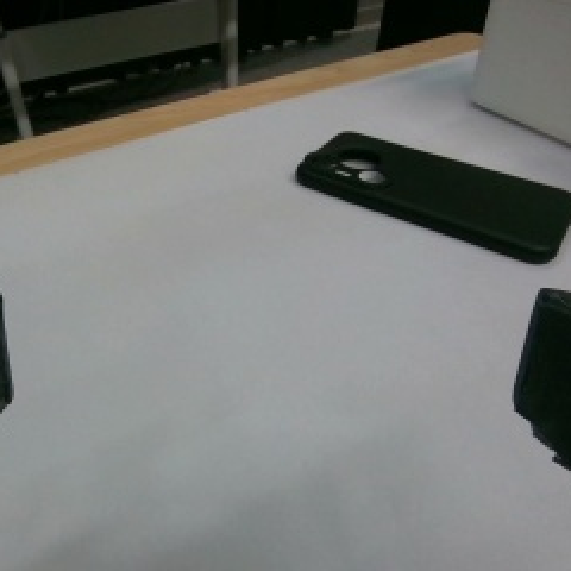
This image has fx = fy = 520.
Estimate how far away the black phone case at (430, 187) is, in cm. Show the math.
Physical size ≈ 16.1 cm
Edge pixels: (317, 150), (566, 233)
Size in pixels = √((566 − 317)² + (233 − 150)²) = 262 px
Distance = focal length × physical size ÷ size in pixels = 520 × 16.1 ÷ 262 = 32.0 cm
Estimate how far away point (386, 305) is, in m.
0.27
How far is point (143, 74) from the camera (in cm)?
221.3
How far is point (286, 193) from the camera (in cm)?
34.7
